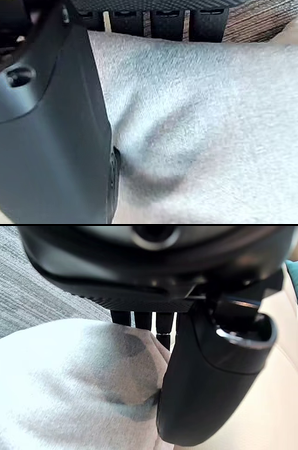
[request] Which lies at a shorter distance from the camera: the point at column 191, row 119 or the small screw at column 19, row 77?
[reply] small screw at column 19, row 77
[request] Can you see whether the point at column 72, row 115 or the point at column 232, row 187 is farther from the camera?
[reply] point at column 232, row 187
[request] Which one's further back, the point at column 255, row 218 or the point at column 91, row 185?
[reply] point at column 255, row 218
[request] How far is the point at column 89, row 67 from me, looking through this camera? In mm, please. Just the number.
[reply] 71
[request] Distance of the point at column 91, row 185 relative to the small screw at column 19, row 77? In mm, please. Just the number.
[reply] 39
